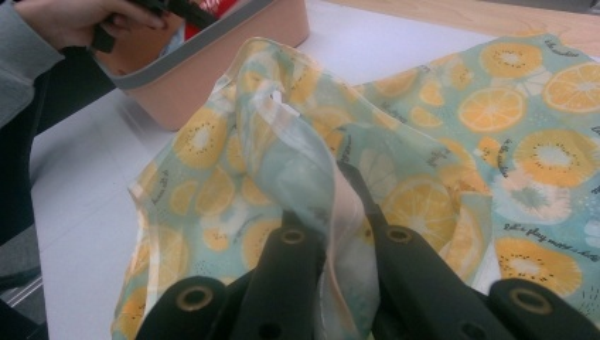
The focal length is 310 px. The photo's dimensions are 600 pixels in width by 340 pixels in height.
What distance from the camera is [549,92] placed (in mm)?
239

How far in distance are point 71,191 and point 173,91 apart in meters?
0.177

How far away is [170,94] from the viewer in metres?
0.339

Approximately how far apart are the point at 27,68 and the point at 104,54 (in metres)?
0.092

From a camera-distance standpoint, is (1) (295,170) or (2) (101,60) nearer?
(1) (295,170)

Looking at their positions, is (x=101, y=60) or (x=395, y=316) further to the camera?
(x=101, y=60)

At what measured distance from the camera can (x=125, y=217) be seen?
316mm

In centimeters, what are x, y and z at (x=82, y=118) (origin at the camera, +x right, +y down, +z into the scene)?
(-33.2, -7.9, 46.8)

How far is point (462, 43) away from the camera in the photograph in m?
0.342

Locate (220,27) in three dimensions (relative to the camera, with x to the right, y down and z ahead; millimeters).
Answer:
(-86, -154, 331)

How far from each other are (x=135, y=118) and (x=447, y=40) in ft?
1.355

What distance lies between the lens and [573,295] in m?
0.159

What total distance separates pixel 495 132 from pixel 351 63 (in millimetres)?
185

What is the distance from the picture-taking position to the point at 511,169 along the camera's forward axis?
0.221 m

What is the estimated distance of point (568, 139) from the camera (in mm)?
215

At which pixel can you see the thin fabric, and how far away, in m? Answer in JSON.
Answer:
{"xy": [312, 176], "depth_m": 0.089}

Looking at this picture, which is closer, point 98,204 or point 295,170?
point 295,170

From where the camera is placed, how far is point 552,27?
13.01 inches
